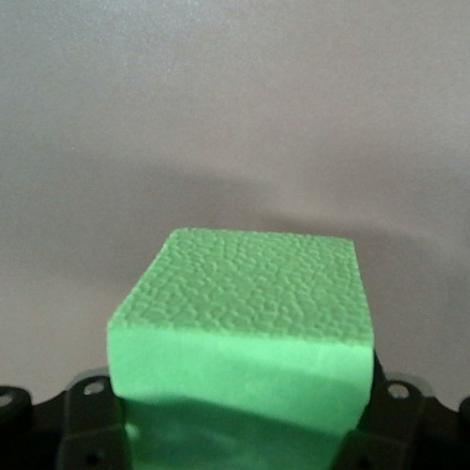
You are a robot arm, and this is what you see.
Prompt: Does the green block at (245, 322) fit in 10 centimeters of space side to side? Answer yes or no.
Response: yes

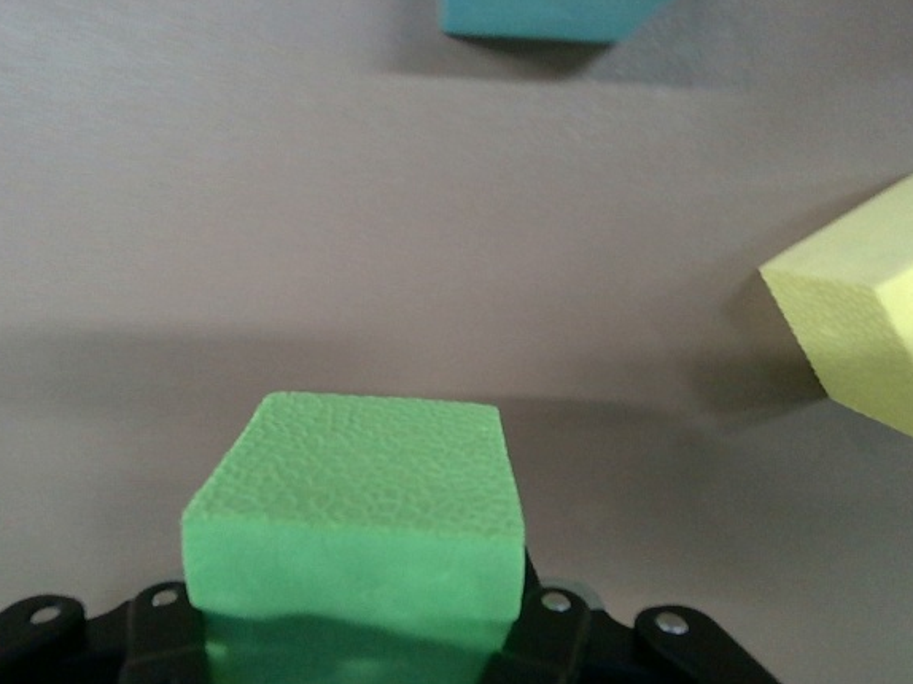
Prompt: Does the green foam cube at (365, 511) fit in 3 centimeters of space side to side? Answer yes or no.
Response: no

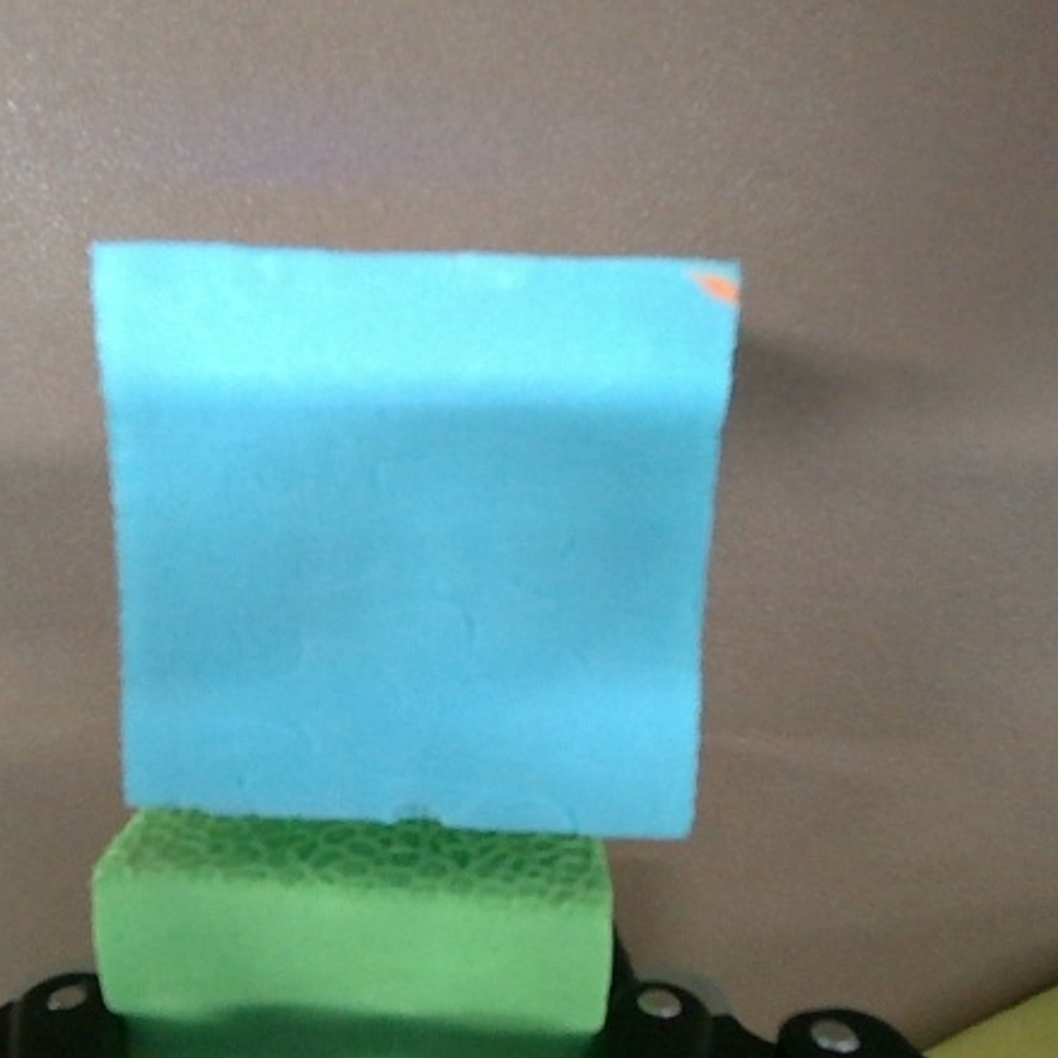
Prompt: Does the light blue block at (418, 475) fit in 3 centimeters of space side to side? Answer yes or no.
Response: no

